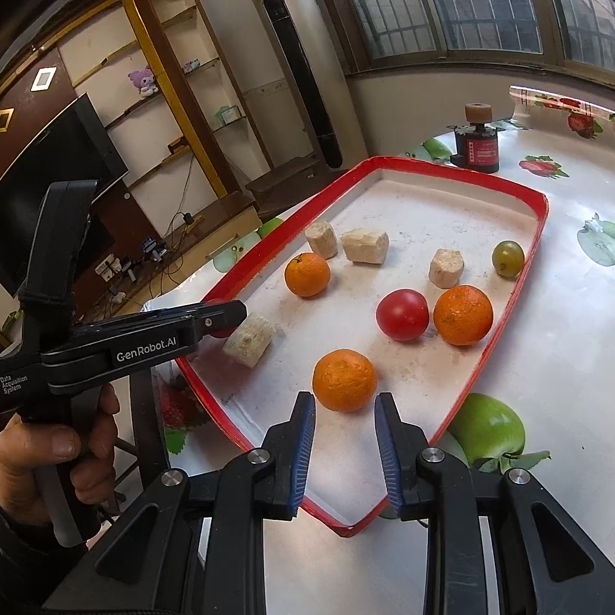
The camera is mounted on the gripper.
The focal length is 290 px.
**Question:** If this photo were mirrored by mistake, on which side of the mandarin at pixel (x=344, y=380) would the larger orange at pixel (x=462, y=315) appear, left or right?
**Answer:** Left.

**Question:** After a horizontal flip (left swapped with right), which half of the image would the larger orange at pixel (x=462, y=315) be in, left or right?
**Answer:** Left.

